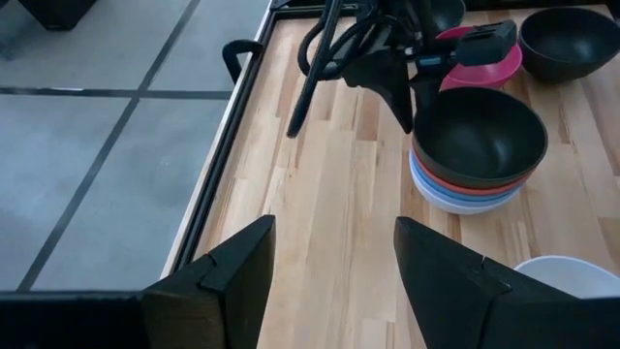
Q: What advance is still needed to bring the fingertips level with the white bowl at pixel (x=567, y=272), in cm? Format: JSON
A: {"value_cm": 20.3}
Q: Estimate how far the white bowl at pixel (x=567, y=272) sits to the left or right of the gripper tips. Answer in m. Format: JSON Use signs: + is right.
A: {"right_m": 0.283}
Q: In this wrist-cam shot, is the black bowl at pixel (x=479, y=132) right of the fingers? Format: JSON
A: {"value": true}
